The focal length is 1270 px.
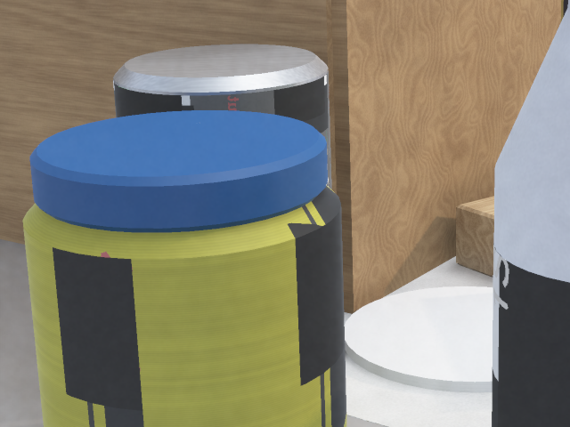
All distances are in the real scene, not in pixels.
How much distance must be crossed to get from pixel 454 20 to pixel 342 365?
22.0cm

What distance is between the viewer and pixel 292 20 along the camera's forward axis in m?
0.482

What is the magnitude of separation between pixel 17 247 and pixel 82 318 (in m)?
0.284

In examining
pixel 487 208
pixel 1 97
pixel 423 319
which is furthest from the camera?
pixel 1 97

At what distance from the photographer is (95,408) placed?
1.109ft

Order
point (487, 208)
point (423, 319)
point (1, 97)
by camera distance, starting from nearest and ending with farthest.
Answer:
1. point (423, 319)
2. point (487, 208)
3. point (1, 97)

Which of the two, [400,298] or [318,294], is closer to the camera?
[318,294]

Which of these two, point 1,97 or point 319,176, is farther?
point 1,97

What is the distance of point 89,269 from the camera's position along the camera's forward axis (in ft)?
1.069

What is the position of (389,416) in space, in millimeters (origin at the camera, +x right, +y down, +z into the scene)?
(34, 66, 416)

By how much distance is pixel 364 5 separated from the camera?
1.576ft

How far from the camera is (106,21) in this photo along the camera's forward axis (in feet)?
1.772

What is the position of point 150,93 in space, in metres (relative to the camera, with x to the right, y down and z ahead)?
(-0.043, -0.039, 0.412)

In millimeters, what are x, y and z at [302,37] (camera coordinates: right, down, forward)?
(7, -67, 482)

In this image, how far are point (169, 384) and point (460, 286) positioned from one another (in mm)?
216

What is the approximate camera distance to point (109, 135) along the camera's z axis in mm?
365

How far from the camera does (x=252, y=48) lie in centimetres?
45.9

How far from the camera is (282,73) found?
414mm

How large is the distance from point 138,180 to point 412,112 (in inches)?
8.76

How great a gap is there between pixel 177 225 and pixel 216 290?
19mm

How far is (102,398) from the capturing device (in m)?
0.336

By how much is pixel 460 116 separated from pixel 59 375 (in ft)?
0.870

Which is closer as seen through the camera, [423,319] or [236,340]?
[236,340]
